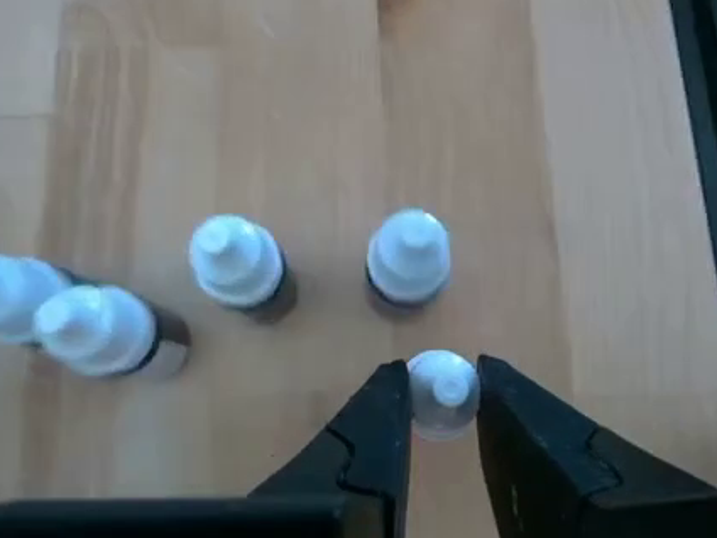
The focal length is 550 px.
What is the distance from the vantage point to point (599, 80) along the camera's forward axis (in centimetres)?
16.1

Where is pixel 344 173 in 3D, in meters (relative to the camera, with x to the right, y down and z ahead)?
(-0.004, -0.027, 0.154)

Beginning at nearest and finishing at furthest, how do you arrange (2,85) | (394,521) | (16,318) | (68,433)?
(394,521)
(16,318)
(68,433)
(2,85)

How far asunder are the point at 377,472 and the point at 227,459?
8.4cm

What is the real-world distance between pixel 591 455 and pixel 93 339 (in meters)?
0.09

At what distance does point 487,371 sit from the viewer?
9.8 centimetres

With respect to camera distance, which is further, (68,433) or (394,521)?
(68,433)

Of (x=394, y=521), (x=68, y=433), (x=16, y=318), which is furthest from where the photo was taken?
(x=68, y=433)

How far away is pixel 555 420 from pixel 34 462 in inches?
4.97

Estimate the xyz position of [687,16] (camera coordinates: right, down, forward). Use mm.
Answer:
(103, -79, 167)

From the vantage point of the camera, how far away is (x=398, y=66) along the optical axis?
16.2 cm

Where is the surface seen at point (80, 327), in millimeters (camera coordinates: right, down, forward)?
(-50, 11, 101)

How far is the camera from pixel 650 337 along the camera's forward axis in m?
0.14

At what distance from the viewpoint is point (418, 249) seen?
0.10 metres

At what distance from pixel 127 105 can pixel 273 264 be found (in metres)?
0.08

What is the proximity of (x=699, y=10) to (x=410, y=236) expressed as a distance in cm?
13.8

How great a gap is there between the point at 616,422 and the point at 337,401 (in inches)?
2.83

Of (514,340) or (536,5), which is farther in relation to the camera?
(536,5)

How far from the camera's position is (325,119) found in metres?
0.16

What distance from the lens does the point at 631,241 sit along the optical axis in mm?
148

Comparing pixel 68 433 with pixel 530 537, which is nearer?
pixel 530 537

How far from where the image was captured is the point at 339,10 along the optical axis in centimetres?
16.7

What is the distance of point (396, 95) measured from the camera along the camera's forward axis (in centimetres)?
16.0
